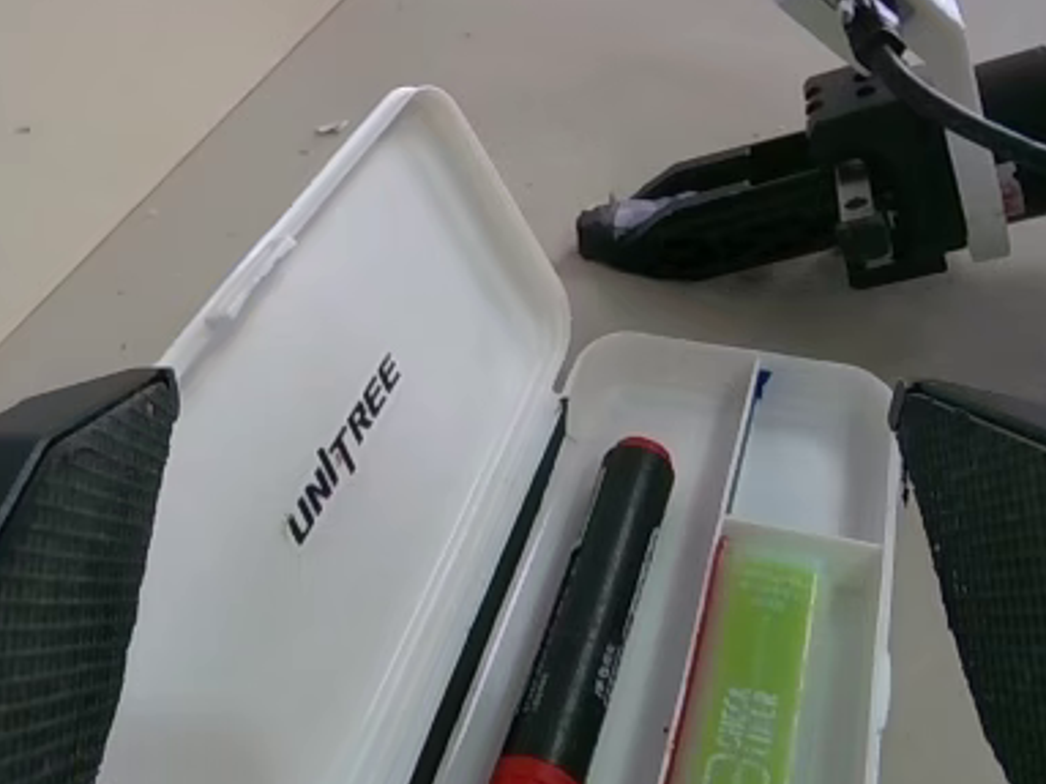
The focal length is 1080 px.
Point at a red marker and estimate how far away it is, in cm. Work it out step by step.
Location: (561, 706)
Opposite edges: (527, 684), (605, 710)
Size in the image = √((605 - 527)² + (710 - 684)²) = 82 px
Real size ≈ 1.7 cm
Distance = focal length · real size / size in the image = 1080 · 1.7 / 82 = 22.4 cm
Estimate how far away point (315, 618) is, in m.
0.216
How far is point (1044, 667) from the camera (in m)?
0.077
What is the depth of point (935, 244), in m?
0.300
